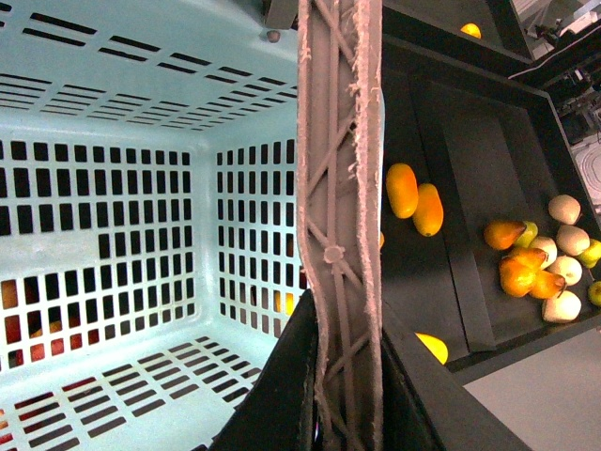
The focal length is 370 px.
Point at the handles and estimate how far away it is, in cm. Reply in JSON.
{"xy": [340, 188], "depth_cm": 7.7}
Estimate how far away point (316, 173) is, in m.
0.077
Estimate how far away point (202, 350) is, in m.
0.332
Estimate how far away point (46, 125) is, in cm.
27.8
